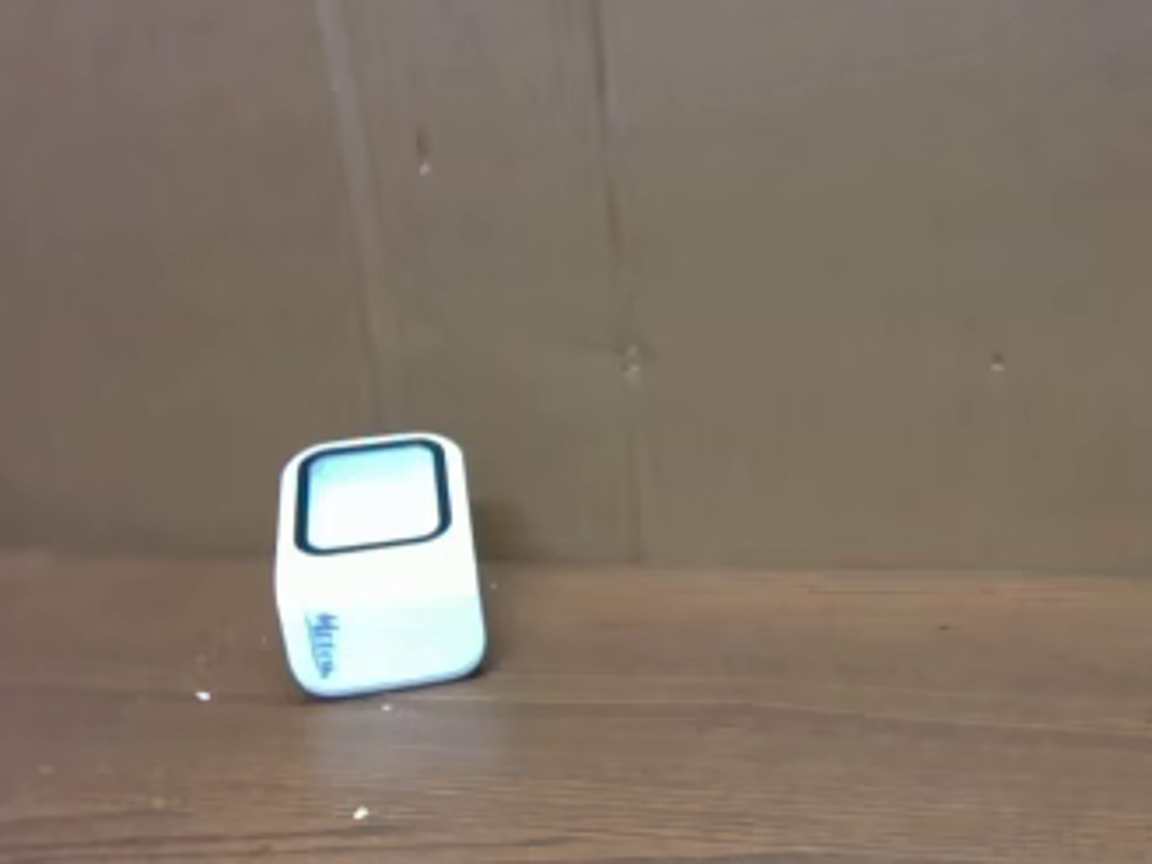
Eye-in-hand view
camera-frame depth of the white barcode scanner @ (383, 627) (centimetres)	51.4
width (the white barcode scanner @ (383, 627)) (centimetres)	8.6
